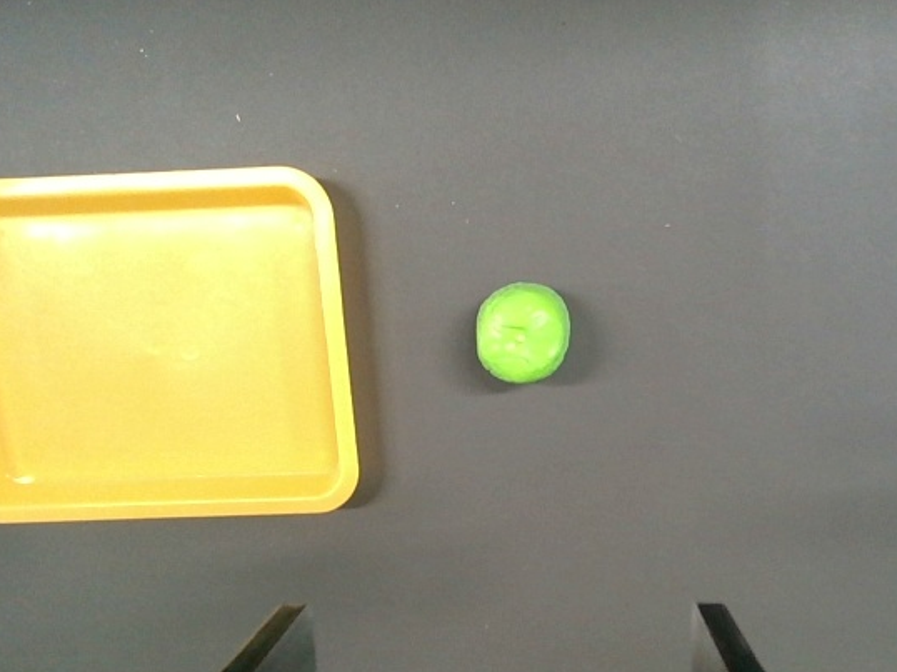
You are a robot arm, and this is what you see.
Q1. Find the tray and give the pixel.
A1. (339, 366)

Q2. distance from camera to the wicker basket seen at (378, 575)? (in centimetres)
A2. Not in view.

